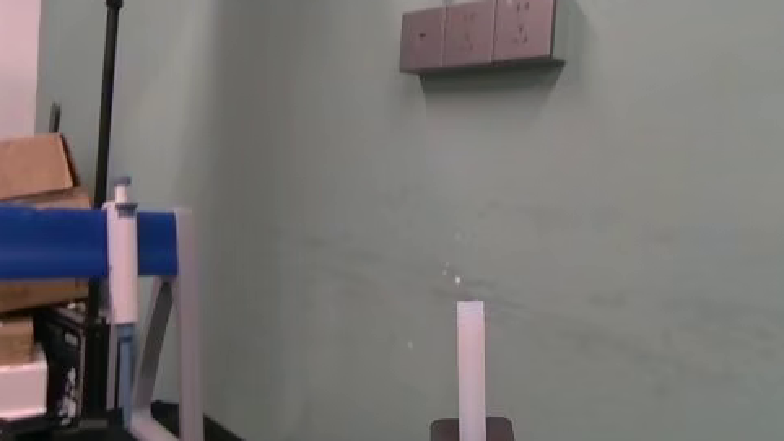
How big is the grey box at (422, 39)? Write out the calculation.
Actual size ≈ 8.7 cm
Endpoints: (422, 10), (422, 70)
Size in the image = 70 - 10 = 60 px
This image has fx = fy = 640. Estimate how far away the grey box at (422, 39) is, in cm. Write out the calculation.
Distance from the camera = focal length × actual size / size in the image = 640 × 8.7 / 60 = 92.8 cm
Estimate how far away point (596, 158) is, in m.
0.758
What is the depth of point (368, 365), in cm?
103.3
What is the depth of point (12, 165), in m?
1.634
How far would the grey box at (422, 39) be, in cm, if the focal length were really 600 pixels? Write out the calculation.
Distance from the camera = focal length × actual size / size in the image = 600 × 8.7 / 60 = 87.0 cm
